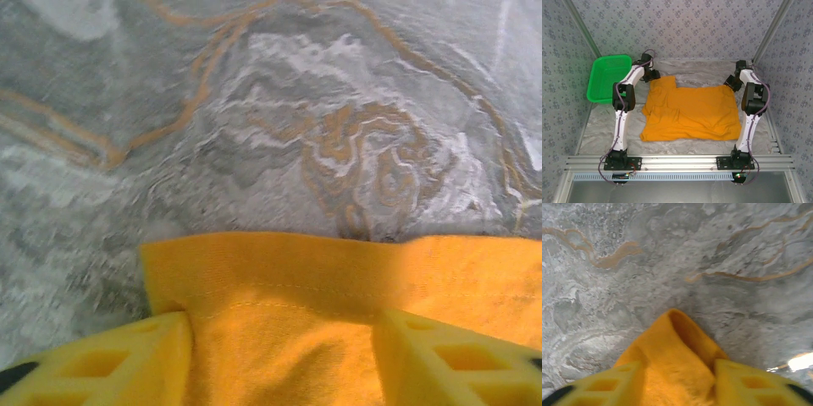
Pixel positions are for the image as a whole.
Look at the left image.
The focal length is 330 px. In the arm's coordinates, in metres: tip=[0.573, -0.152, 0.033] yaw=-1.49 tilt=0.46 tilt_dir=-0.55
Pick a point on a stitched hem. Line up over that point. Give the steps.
Stitched hem: at (279, 270)
Going straight down, the gripper lands at: (274, 320)
Offset right in the picture: about 0.001 m
Offset up in the picture: about 0.015 m
Picture right, in the arm's axes = (cos(yaw), sin(yaw)) = (cos(-1.49), sin(-1.49)) = (0.081, -0.997)
Picture up, in the arm's axes = (-sin(yaw), cos(yaw)) = (0.997, 0.081)
Move = offset right * picture right + offset up * picture up = 0.001 * (0.081, -0.997) + 0.015 * (0.997, 0.081) = (0.015, 0.000) m
New position = tip + move = (0.573, -0.152) + (0.015, 0.000) = (0.588, -0.152) m
Distance to move = sqrt(0.015^2 + 0.000^2) = 0.015 m
Lined up before the move (within 0.02 m)? 0.015 < 0.02, so yes
